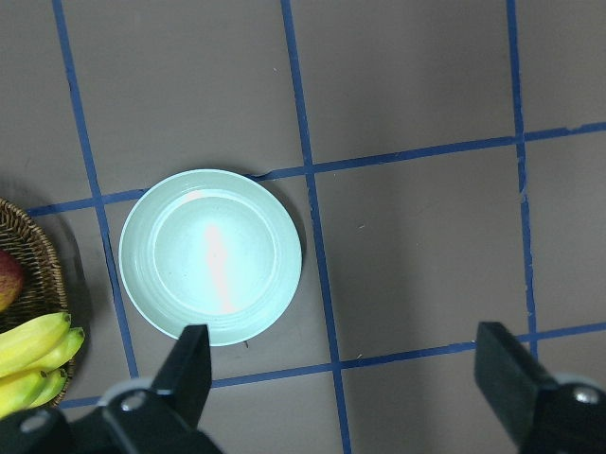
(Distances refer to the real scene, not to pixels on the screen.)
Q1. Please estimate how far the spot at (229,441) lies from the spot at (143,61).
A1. 0.454 meters

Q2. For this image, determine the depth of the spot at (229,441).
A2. 0.542 meters

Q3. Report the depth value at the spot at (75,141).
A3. 0.484 meters

